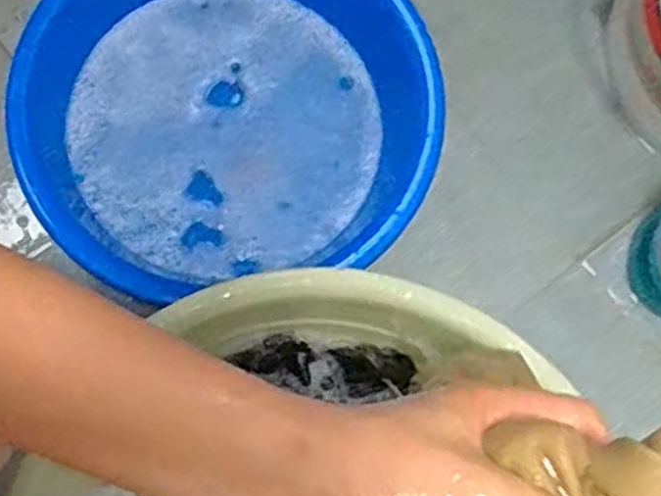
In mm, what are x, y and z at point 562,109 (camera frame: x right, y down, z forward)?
(211, -128, 738)

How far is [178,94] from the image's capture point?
66.7 cm

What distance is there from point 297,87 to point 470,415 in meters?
0.447

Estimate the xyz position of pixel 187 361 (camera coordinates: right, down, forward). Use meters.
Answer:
(-0.050, 0.039, 0.264)

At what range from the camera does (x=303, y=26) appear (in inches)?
27.17

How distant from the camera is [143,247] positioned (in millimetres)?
631

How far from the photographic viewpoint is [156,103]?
2.176 ft

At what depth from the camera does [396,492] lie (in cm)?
25.9

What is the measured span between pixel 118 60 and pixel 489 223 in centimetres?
35.9

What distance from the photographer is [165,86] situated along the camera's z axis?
66.7 centimetres

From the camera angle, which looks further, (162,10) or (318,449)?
(162,10)

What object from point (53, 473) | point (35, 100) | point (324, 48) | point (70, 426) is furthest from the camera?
point (324, 48)

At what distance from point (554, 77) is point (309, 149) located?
249mm

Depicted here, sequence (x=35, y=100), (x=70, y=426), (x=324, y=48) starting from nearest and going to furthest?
(x=70, y=426) → (x=35, y=100) → (x=324, y=48)

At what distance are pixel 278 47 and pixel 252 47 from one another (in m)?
0.024

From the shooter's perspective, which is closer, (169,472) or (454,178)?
(169,472)

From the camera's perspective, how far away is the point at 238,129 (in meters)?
0.668

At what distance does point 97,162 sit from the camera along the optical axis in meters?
0.644

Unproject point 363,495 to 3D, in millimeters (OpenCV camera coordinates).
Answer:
(10, 81, 257)

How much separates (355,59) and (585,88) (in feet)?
0.715

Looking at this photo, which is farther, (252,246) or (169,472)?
(252,246)

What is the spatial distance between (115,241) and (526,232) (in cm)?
36.0

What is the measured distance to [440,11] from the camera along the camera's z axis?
744 millimetres
